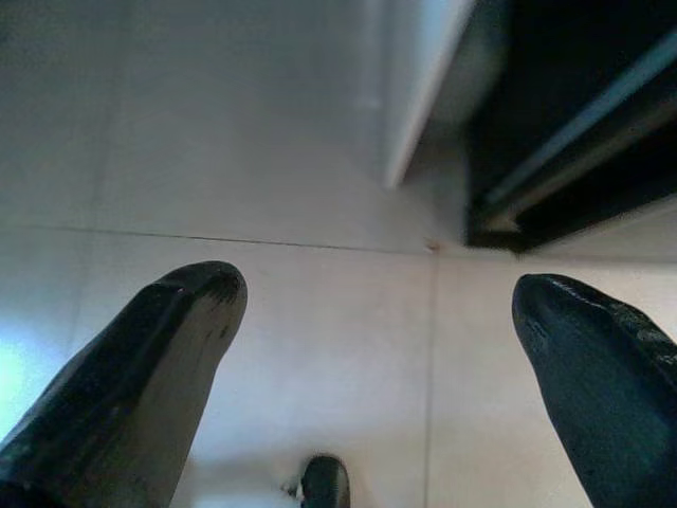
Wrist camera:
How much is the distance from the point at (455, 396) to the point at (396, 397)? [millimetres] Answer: About 92 millimetres.
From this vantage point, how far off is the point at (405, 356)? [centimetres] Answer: About 66.2 centimetres.
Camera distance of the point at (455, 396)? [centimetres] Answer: About 65.6 centimetres.
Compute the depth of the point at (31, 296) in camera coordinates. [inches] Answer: About 26.4 inches.
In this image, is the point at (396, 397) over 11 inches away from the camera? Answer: Yes.
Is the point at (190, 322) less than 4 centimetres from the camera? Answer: No.
